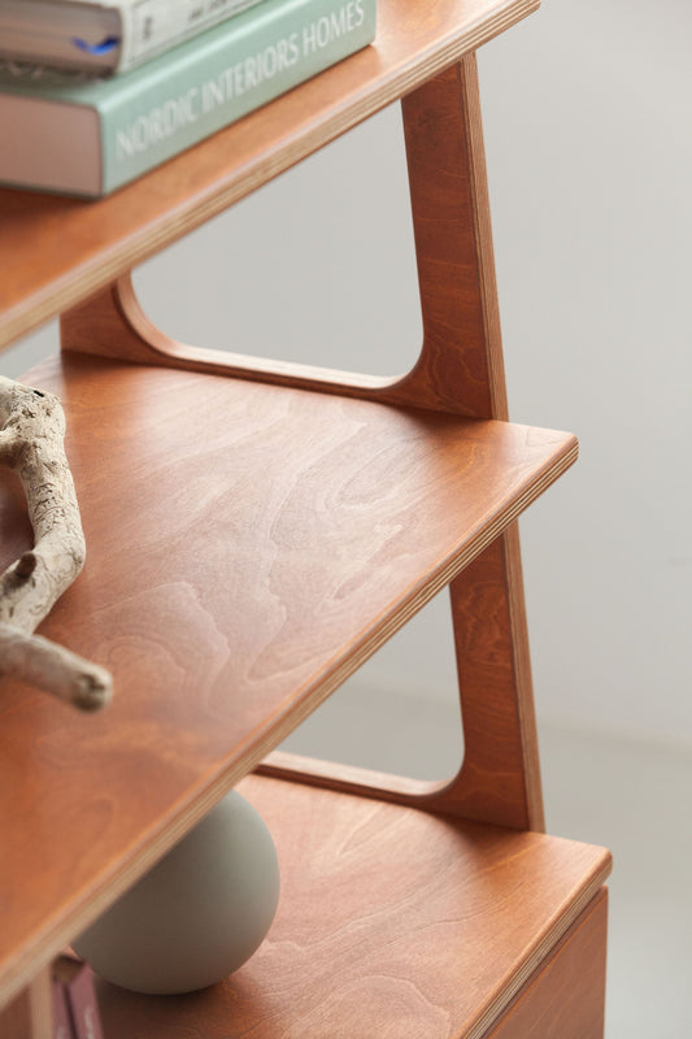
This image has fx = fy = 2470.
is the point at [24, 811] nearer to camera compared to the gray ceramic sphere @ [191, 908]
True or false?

True.

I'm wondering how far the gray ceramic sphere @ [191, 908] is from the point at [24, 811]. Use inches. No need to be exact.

Around 15 inches.

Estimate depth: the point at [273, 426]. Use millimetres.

Around 1786 millimetres.

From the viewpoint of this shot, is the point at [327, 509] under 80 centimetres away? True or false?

False.

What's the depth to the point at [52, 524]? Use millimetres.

Around 1575 millimetres.

